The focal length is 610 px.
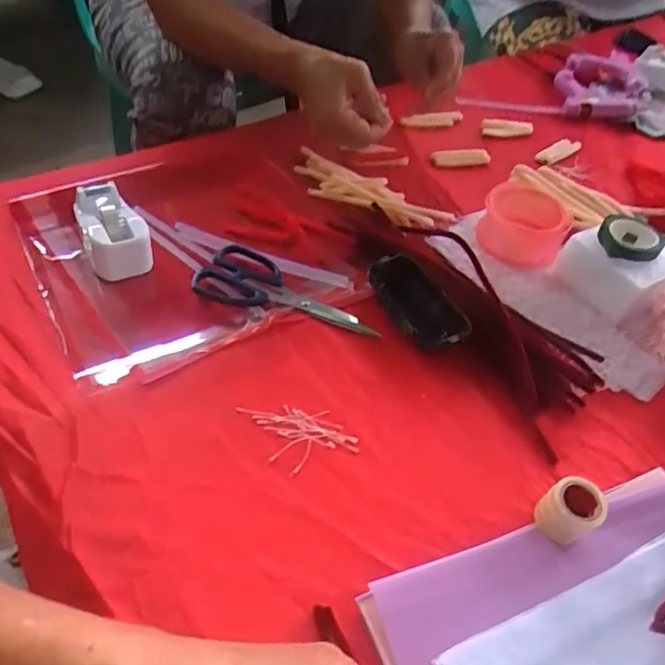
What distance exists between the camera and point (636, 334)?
56.4cm

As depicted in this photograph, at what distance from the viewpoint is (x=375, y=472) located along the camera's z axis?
46.3 cm

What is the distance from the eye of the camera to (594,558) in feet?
1.420

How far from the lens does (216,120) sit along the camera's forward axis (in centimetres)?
75.4

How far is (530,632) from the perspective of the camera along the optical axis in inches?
15.47

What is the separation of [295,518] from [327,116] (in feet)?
1.344

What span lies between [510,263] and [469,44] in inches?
44.56

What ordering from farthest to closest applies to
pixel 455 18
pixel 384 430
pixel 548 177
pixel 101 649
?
1. pixel 455 18
2. pixel 548 177
3. pixel 384 430
4. pixel 101 649

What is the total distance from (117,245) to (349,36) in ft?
1.920

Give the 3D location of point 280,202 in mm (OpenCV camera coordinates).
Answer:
(-55, -139, 658)

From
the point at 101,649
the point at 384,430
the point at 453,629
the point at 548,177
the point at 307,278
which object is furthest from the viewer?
the point at 548,177

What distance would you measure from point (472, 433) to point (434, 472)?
4.7cm

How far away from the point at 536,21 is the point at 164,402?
986mm

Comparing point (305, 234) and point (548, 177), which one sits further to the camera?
point (548, 177)

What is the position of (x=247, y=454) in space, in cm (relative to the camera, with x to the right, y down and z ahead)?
(-6.3, 9.1, 45.7)

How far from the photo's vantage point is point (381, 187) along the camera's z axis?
0.678m

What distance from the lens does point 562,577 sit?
42.0 cm

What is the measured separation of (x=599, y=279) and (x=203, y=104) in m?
0.488

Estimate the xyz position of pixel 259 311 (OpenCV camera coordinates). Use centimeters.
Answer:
(-6.6, -1.9, 55.7)

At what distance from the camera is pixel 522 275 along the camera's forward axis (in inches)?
24.19

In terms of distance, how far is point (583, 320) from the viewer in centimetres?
58.5

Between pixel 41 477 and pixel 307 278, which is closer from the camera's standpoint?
pixel 41 477
